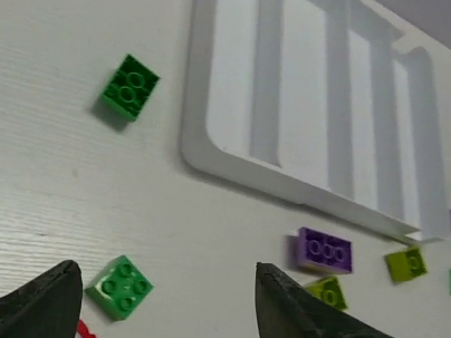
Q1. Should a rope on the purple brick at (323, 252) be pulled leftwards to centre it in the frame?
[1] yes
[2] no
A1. 1

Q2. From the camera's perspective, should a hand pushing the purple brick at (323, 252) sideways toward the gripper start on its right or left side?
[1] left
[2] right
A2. 2

